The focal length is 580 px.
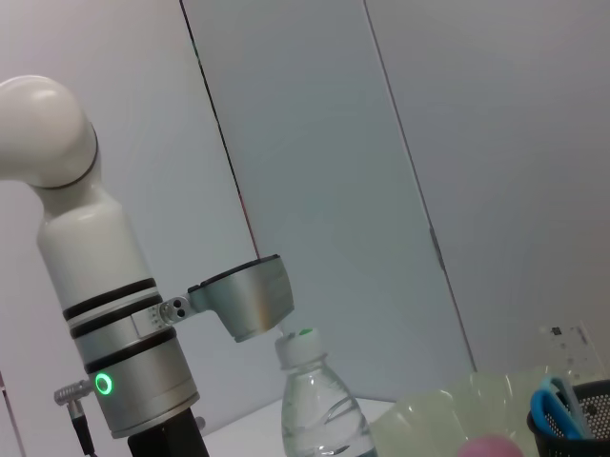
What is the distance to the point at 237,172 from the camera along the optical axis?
937mm

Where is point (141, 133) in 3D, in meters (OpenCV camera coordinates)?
(-0.256, -0.145, 0.877)

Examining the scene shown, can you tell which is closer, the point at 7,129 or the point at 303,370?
the point at 7,129

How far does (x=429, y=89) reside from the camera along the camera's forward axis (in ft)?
1.90

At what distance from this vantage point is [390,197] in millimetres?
664

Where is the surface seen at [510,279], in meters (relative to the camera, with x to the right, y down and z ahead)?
(0.193, 0.048, 0.562)

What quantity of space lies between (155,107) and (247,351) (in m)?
0.41

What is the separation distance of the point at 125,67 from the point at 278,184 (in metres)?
0.29

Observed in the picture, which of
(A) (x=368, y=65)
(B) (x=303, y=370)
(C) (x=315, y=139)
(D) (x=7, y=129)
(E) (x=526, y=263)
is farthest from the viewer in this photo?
(C) (x=315, y=139)

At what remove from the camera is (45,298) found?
779 millimetres

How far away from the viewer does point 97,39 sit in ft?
2.83

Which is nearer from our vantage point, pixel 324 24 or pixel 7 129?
pixel 7 129

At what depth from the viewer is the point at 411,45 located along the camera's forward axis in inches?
23.02

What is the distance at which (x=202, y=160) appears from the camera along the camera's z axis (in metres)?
0.92

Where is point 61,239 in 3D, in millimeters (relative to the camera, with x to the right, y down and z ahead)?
(-152, 6, 354)

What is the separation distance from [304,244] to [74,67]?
41.8cm

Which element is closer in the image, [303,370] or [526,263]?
[303,370]

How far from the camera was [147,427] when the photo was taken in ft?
1.09

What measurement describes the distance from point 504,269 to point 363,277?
21.6 cm

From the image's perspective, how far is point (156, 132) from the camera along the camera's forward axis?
2.920 feet

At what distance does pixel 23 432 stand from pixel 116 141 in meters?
0.41

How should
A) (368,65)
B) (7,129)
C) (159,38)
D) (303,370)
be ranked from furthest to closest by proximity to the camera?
(159,38), (368,65), (303,370), (7,129)

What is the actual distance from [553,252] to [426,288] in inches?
6.64
